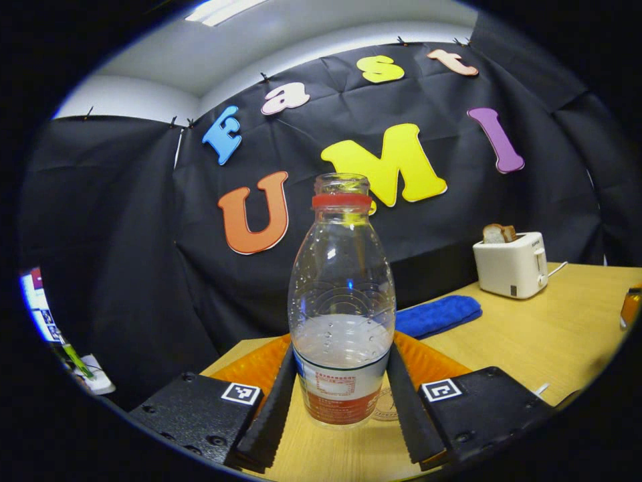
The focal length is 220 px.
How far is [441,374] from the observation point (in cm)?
7.0

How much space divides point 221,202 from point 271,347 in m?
0.77

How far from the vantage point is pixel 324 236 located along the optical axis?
0.10m

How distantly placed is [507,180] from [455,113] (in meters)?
0.34

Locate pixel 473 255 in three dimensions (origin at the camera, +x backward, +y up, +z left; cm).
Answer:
(-53.9, -4.8, -46.7)

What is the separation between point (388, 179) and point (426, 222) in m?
0.18

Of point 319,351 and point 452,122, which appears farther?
point 452,122

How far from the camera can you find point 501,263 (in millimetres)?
377

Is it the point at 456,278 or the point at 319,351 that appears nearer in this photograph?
the point at 319,351

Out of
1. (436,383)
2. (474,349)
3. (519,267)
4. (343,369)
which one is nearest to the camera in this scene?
(436,383)

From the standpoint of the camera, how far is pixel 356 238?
3.77 inches

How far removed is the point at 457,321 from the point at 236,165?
92.9cm

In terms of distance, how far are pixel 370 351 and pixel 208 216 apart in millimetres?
832

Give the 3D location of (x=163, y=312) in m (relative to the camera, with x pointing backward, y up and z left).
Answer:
(-0.587, -0.291, 0.590)

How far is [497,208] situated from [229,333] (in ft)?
3.57

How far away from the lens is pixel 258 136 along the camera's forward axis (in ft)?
2.46

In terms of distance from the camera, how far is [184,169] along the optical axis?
81.2 cm

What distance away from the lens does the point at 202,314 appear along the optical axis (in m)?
0.71

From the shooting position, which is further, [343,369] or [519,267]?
[519,267]

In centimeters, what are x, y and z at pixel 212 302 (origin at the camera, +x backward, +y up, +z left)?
(-73.1, -26.9, 42.8)

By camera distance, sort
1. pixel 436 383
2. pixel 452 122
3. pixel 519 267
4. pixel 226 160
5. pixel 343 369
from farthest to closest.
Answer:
pixel 226 160 → pixel 452 122 → pixel 519 267 → pixel 343 369 → pixel 436 383

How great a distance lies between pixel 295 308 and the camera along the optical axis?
101mm

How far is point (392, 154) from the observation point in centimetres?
59.0
